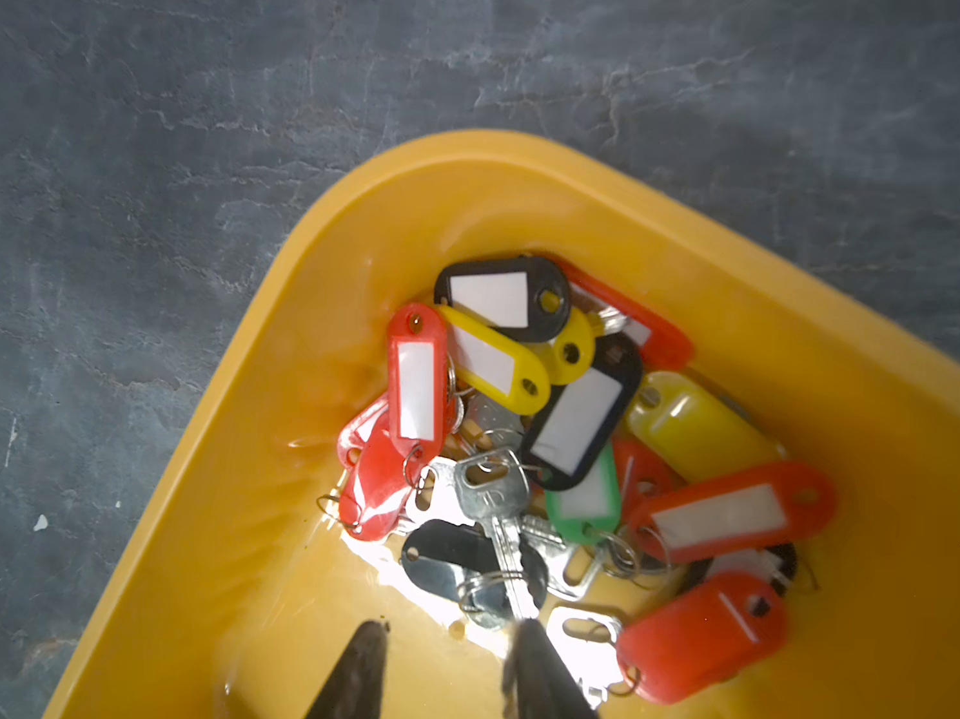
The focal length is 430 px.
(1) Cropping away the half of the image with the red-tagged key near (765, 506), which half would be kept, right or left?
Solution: left
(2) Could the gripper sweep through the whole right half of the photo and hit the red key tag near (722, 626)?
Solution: yes
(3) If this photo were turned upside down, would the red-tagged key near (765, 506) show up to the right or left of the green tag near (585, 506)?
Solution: left
